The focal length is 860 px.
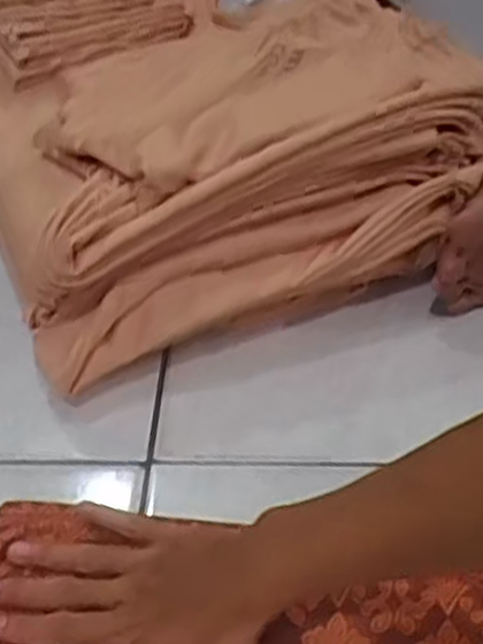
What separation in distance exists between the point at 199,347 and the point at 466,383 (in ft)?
0.683

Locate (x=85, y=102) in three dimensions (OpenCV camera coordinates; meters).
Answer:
(-0.147, -0.205, 0.842)

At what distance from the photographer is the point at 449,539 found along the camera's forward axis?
0.365 metres

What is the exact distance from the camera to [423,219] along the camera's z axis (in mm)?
652

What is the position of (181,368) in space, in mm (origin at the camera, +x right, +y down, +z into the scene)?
(-46, 36, 664)

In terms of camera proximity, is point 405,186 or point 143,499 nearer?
point 143,499

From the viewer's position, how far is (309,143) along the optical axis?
0.606m

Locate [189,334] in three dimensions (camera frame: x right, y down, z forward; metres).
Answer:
(-0.040, 0.010, 0.662)

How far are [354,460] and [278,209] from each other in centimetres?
18.8

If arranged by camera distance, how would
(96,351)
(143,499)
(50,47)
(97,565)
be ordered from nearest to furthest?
(97,565), (143,499), (96,351), (50,47)

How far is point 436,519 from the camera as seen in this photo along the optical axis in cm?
36.5

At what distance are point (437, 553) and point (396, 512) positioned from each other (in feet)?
0.083

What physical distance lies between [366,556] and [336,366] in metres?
0.285

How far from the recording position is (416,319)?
0.697 meters

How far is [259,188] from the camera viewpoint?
61.5cm

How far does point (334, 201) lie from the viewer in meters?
0.638

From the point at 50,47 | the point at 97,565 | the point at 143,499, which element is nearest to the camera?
the point at 97,565

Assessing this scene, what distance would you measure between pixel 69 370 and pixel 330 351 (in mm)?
199

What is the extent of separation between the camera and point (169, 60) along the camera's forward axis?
800 millimetres

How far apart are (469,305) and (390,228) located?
102 mm

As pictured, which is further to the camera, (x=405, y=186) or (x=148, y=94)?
(x=148, y=94)

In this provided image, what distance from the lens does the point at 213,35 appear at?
2.558 feet

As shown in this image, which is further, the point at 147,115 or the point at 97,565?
the point at 147,115
